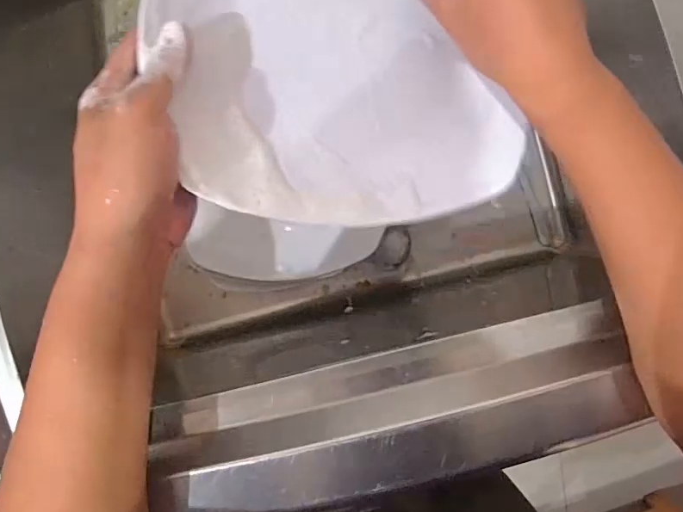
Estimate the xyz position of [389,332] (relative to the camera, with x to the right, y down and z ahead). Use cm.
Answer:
(5.1, 7.9, 55.0)

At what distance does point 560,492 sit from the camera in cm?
127.5

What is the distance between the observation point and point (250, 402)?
31.4 cm

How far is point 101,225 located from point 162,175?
0.122 feet

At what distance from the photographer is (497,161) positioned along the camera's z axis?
314mm

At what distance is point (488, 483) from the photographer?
0.687 metres

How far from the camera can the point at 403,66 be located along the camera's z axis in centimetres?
31.0

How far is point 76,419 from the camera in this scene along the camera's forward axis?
229 millimetres

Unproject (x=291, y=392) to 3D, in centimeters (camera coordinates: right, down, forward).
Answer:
(-3.0, 8.2, 31.2)

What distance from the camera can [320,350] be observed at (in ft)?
1.788

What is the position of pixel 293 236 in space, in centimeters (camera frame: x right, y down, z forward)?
(-5.1, -2.1, 56.9)

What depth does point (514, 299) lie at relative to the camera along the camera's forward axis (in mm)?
566

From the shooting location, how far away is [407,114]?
310 mm
